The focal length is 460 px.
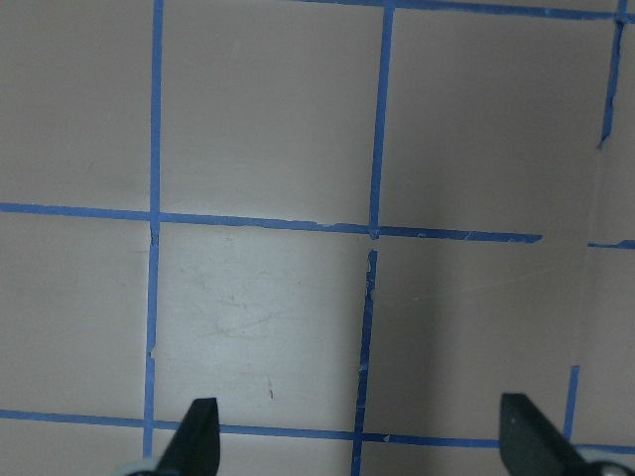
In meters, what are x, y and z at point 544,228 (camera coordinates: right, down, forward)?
(0.247, -0.013, 0.506)

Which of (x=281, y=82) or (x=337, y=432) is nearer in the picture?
(x=281, y=82)

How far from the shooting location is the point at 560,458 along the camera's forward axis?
4.33 inches

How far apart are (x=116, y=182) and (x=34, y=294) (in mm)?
157

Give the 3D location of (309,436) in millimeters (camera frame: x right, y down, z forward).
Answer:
(-13, 227, 531)

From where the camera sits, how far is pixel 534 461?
12.1 centimetres

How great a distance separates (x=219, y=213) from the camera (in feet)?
1.647

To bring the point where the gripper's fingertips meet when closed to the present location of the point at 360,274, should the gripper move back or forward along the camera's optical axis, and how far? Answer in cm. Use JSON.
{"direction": "forward", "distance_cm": 35.0}

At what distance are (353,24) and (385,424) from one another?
17.46 inches

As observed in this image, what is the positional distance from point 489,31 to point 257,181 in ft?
0.958

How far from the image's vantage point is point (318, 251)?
0.507 m

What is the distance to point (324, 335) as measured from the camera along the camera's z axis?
51.8 cm

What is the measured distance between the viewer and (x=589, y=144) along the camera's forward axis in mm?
497

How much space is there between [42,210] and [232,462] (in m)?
0.355

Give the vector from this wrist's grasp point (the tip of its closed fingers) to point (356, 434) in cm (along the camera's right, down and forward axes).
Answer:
(3.0, 16.7, 37.0)

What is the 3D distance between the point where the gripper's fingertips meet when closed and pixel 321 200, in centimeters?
35.5

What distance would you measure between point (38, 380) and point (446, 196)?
0.504 m

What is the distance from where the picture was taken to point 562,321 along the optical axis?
518 mm

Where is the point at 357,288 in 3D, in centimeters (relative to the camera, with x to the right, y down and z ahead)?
(4.2, 5.4, 51.2)

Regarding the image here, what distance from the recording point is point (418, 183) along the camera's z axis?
1.641ft

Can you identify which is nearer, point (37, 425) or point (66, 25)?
point (66, 25)

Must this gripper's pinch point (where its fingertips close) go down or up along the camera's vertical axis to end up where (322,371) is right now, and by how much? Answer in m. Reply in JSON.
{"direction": "down", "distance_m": 0.092}

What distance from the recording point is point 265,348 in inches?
20.43

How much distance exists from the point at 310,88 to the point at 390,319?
0.876 ft

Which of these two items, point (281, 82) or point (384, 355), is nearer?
point (281, 82)
